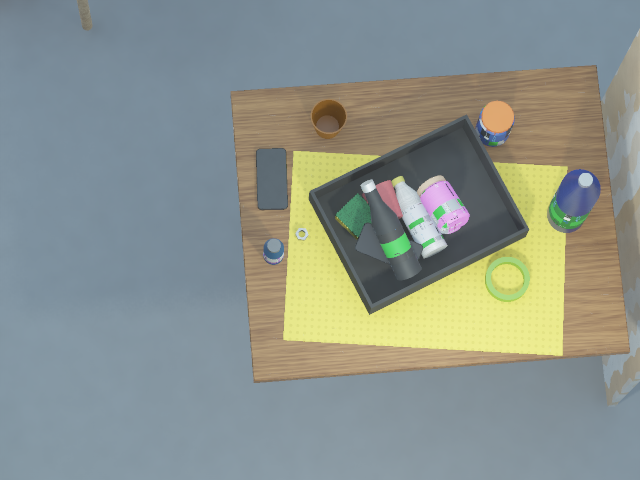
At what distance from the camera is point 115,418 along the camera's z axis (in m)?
5.89

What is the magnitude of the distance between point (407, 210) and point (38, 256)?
3.966 feet

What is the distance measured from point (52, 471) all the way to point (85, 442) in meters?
0.11

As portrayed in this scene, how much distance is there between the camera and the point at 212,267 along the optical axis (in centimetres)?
598.5

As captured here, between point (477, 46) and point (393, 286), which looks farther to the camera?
point (477, 46)

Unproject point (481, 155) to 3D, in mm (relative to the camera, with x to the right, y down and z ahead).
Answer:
(366, -192, 5259)

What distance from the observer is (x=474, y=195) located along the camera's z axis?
5274mm

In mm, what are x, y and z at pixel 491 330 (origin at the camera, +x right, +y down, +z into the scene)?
(385, 203, 5206)

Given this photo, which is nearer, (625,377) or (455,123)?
(455,123)

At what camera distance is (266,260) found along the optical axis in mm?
5208

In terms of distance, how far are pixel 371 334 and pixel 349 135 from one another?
18.32 inches

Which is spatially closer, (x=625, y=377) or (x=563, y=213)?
(x=563, y=213)

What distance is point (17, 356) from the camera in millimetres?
5914

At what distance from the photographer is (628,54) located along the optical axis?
208.85 inches

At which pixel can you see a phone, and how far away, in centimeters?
(271,179), 526.1 centimeters

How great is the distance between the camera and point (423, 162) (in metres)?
5.29

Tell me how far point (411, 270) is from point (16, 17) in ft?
5.12

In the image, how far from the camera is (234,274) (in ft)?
19.63
